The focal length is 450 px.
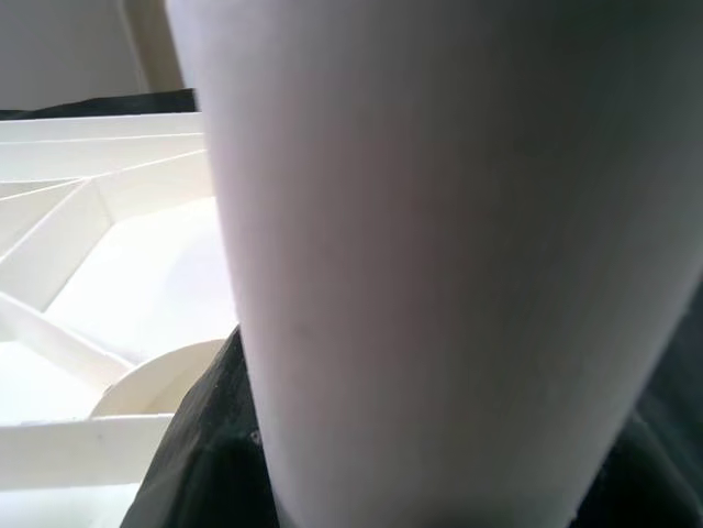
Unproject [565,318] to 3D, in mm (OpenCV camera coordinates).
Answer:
(24, 7, 51)

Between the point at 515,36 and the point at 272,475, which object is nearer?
the point at 515,36

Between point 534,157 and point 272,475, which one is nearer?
point 534,157

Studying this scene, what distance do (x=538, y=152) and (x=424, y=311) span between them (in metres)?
0.02

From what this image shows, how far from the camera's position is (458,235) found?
0.151ft

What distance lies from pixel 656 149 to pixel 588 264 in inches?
0.51

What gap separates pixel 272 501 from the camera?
6.4 centimetres

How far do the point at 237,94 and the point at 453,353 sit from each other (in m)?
0.04

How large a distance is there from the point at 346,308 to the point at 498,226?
0.02m

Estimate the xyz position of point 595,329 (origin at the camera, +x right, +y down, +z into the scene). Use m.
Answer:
(0.029, 0.008, 0.053)

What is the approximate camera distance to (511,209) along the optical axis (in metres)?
0.04

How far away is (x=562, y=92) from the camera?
0.133 feet

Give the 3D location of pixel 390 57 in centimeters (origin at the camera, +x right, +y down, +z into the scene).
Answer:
(0.3, -1.8, 4.0)

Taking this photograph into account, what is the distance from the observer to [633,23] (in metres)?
0.04

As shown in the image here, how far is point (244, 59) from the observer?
45mm

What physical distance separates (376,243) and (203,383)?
4.0 centimetres

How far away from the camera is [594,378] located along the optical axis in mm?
57

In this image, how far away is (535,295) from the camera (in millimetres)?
49

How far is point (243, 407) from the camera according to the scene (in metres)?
0.06
